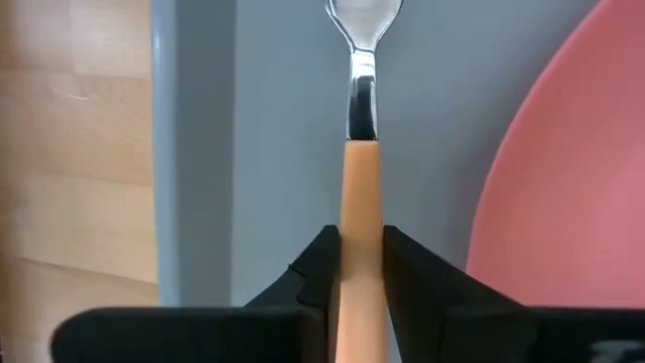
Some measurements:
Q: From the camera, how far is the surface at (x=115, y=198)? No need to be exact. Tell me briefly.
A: Its depth is about 16cm.
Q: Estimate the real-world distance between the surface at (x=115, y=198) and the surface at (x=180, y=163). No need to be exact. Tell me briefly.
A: Best guess: 5cm.
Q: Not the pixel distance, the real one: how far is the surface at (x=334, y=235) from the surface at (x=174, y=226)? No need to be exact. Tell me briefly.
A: Best guess: 8cm.
